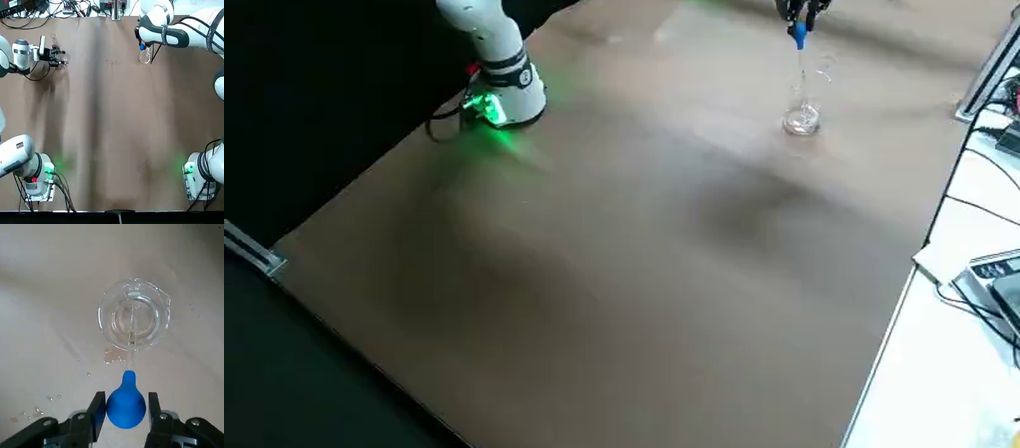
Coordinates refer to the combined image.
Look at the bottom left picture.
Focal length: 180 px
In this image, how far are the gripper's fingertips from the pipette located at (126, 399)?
0.6 centimeters
